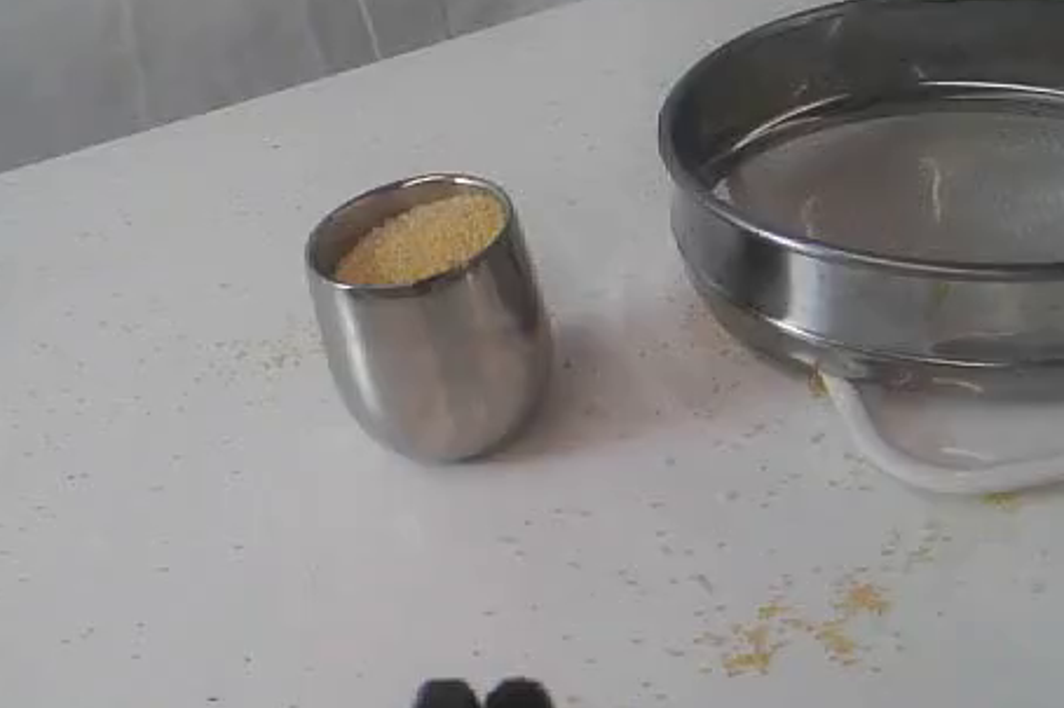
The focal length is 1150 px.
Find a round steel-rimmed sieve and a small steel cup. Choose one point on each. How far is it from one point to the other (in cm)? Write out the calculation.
Round steel-rimmed sieve: at (950, 169), depth ~ 45.1 cm
Small steel cup: at (434, 324), depth ~ 33.4 cm
Difference in the image plane ~ 21.0 cm
Depth difference = 45.1 - 33.4 = 11.7 cm
Distance = sqrt(difference in the image plane**2 + depth difference**2) = sqrt(21.0**2 + 11.7**2) = 24.0 cm
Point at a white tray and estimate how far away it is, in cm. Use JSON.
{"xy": [1032, 437], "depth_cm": 33.9}
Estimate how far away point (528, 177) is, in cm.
53.6
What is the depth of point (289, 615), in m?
0.347
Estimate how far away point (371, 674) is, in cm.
32.2
